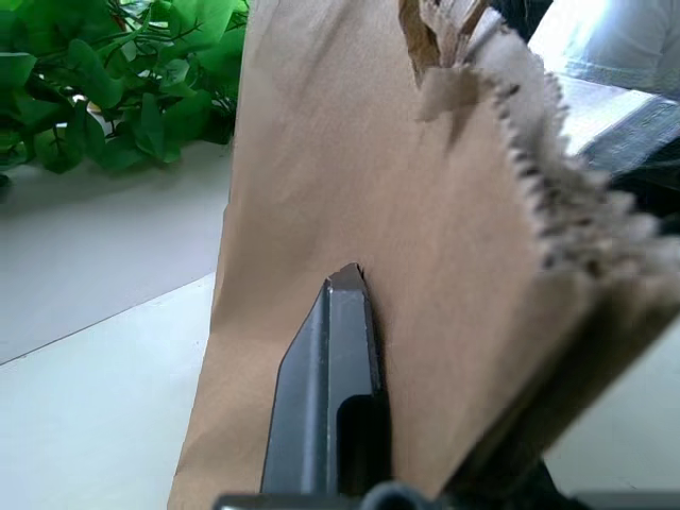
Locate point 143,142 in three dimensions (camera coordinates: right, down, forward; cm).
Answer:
(-15.1, -9.0, 32.0)

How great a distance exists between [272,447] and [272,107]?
0.119 m

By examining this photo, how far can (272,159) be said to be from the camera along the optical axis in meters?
0.142

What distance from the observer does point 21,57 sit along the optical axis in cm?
27.1

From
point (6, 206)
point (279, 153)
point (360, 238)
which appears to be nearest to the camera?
point (360, 238)

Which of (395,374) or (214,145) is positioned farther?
(214,145)

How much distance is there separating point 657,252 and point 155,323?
0.193 m

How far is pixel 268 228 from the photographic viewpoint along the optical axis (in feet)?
0.457

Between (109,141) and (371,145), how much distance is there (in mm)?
298

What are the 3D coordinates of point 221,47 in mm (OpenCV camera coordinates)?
(-99, -177, 344)

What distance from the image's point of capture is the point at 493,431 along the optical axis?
0.208 feet

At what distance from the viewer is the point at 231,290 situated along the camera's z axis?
16.0 centimetres

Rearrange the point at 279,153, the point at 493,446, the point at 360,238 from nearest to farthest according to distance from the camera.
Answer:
the point at 493,446, the point at 360,238, the point at 279,153

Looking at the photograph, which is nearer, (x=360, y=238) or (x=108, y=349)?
(x=360, y=238)

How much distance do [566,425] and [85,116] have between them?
367 mm

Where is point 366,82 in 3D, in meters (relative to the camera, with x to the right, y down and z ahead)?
(0.007, -0.047, 0.111)

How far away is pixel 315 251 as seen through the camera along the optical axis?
124 mm

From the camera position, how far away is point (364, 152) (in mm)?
107

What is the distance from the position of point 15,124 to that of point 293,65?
282 millimetres

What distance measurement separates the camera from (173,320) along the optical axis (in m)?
0.194

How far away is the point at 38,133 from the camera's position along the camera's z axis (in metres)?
0.315

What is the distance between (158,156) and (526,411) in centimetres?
32.4

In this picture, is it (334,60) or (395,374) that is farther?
(334,60)
